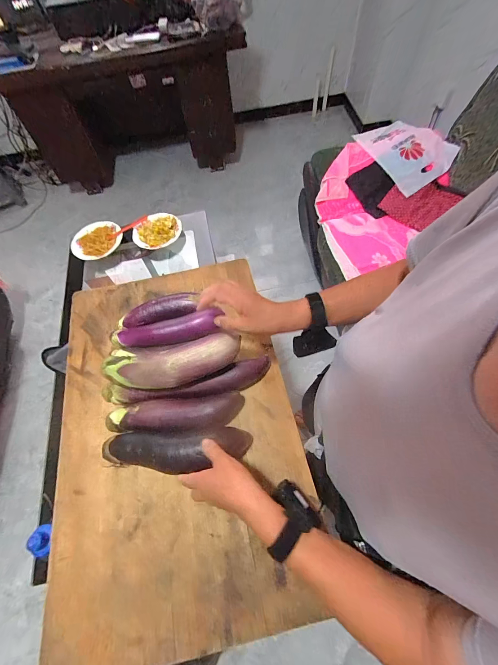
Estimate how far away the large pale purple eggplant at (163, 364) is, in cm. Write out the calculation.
Edge pixels: (102, 372), (239, 350)
Actual size ≈ 24.5 cm
Apparent size = √((239 - 102)² + (372 - 350)²) = 139 px
Focal length ≈ 290 px
Depth = focal length · actual size / apparent size = 290 · 24.5 / 139 = 51.1 cm
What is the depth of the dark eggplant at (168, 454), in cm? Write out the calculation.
Edge pixels: (102, 455), (251, 445)
Actual size ≈ 25.2 cm
Apparent size = √((251 - 102)² + (455 - 445)²) = 149 px
Depth = focal length · actual size / apparent size = 290 · 25.2 / 149 = 49.0 cm
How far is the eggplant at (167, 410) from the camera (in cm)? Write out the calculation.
Edge pixels: (105, 422), (242, 408)
Actual size ≈ 24.6 cm
Apparent size = √((242 - 105)² + (422 - 408)²) = 138 px
Depth = focal length · actual size / apparent size = 290 · 24.6 / 138 = 51.7 cm
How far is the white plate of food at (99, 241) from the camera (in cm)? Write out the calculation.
Edge pixels: (71, 241), (121, 241)
Actual size ≈ 20.7 cm
Apparent size = 121 - 71 = 50 px
Depth = focal length · actual size / apparent size = 290 · 20.7 / 50 = 120.1 cm
